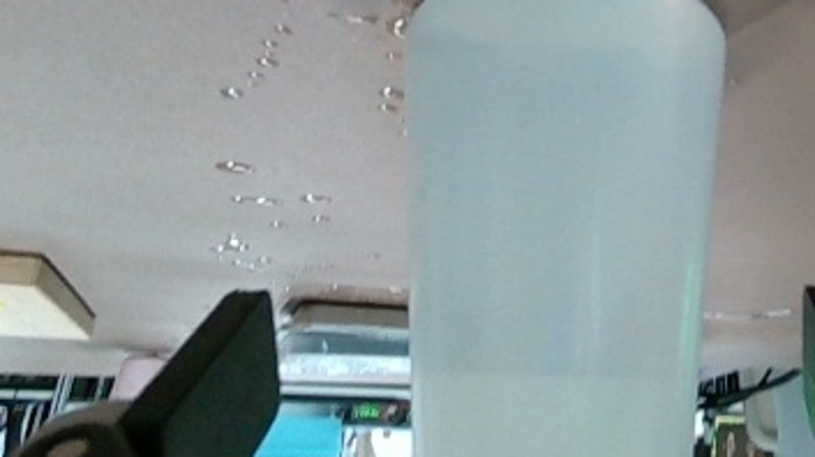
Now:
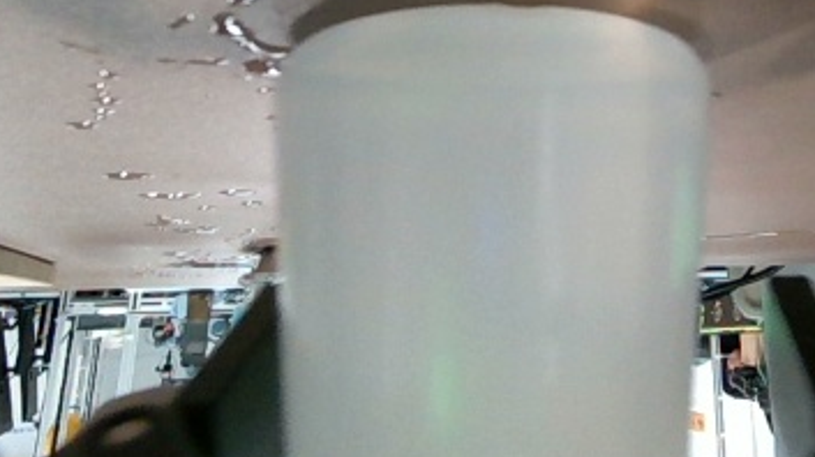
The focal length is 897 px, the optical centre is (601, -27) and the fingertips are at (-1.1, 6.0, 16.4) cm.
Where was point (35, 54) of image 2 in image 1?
[233, 3]
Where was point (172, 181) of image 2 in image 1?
[267, 178]
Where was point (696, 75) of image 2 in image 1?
[718, 45]
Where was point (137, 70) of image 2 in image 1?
[306, 26]
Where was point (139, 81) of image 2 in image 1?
[301, 40]
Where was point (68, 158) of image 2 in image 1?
[197, 138]
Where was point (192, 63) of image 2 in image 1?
[351, 20]
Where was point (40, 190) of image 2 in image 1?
[148, 187]
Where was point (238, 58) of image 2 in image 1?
[386, 16]
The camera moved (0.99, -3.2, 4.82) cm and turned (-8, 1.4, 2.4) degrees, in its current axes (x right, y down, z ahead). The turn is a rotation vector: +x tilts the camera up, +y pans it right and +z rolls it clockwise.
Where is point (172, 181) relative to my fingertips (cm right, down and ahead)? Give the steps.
Match in image 1: (267, 178)
Lens distortion: small
Corrected for the turn = (267, 178) rotated by (8, -1.4, -2.4) degrees = (256, 65)
Parallax in y = 65 - 181 = -116 px
Pixels from centre = 65 - (-27) = 92 px
Depth = (focal length * move down - pixels from centre * move ahead) / parallax = (897 * (-3.2) - 92 * 4.82) / (-116) = (-2870.4 - 443.44) / (-116) = -3313.84 / (-116) = 28.6 cm
Right of the camera ≈ -13.8 cm
Down from the camera ≈ 6.7 cm
Offset = (right, down, depth) - fingertips = (-13.8, 6.7, 28.6) - (-1.1, 6.0, 16.4) = (-12.7, 0.7, 12.2) cm
Would closing now pinch that exact spot? no
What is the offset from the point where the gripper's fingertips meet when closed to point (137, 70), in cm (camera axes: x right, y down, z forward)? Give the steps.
Match in image 1: (306, 26)
Lens distortion: small
Corrected for the turn = (306, 26) rotated by (8, -1.4, -2.4) degrees = (281, -87)
Parallax in y = -87 - 70 = -157 px
Pixels from centre = -87 - (-27) = -60 px
Depth = (focal length * move down - pixels from centre * move ahead) / parallax = (897 * (-3.2) - (-60) * 4.82) / (-157) = (-2870.4 - (-289.2)) / (-157) = -2581.2 / (-157) = 16.4 cm
Right of the camera = (x - centre x) * depth / focal length = (137 - 601) * 16.4 / 897 = -8.5 cm
Down from the camera = (y - centre y) * depth / focal length = (70 - (-27)) * 16.4 / 897 = 1.8 cm
Offset = (right, down, depth) - fingertips = (-8.5, 1.8, 16.4) - (-1.1, 6.0, 16.4) = (-7.4, -4.2, 0.0) cm
Would closing now pinch that exact spot? no
